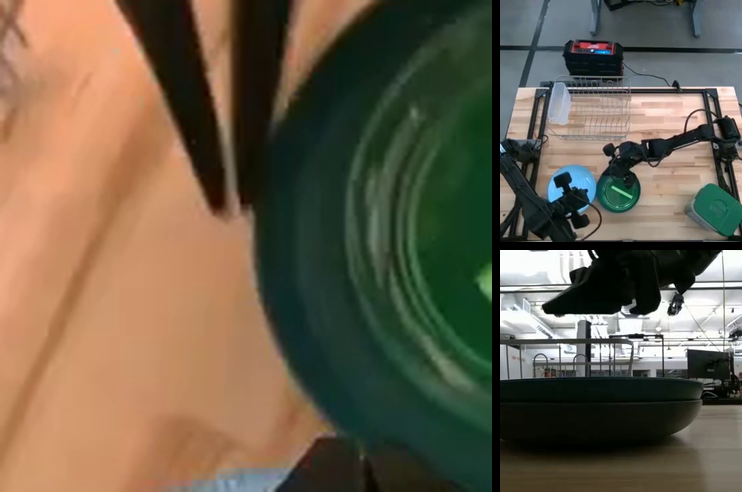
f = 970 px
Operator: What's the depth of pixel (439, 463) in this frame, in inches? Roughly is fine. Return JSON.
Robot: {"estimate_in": 11}
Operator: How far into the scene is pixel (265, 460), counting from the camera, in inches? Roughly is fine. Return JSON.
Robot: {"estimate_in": 13}
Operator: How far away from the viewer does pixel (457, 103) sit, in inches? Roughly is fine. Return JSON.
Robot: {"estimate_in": 13}
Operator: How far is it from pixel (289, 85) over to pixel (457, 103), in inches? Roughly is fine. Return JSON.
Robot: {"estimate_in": 3}
